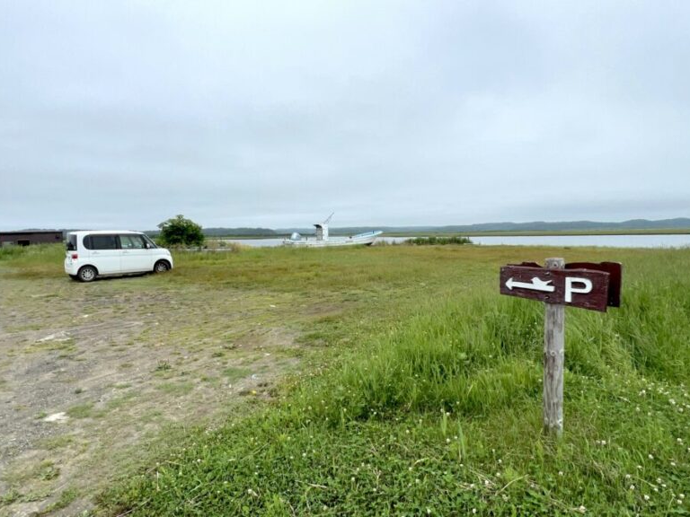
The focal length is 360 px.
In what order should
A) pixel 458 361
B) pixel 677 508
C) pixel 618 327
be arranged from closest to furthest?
pixel 677 508 < pixel 458 361 < pixel 618 327

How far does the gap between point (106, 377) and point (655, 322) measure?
622cm

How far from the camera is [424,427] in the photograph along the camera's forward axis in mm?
2470

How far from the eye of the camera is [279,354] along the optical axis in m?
4.64

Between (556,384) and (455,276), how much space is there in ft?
35.0

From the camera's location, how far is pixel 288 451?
2322mm

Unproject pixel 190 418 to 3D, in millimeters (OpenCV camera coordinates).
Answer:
(-1282, 1329, 2990)

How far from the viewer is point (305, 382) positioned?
11.4 ft

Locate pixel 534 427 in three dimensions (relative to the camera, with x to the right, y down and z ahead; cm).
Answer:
(122, 109, 235)

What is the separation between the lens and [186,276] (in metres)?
13.5

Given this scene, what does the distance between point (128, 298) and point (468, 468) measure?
30.5ft

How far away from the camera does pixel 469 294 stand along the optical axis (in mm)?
5792

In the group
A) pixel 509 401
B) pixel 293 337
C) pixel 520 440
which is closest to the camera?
pixel 520 440

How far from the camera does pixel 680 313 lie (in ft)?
14.3

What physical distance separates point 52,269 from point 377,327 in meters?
17.3

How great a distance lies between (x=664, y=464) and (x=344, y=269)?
13325mm

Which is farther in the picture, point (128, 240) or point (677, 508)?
point (128, 240)

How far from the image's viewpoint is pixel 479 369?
3.25m

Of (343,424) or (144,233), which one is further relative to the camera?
(144,233)

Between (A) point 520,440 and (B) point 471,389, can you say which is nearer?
(A) point 520,440

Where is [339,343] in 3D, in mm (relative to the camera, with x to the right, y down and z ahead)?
(-81, 1156, 4916)

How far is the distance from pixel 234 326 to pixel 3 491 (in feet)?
13.1

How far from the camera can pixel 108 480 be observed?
224cm
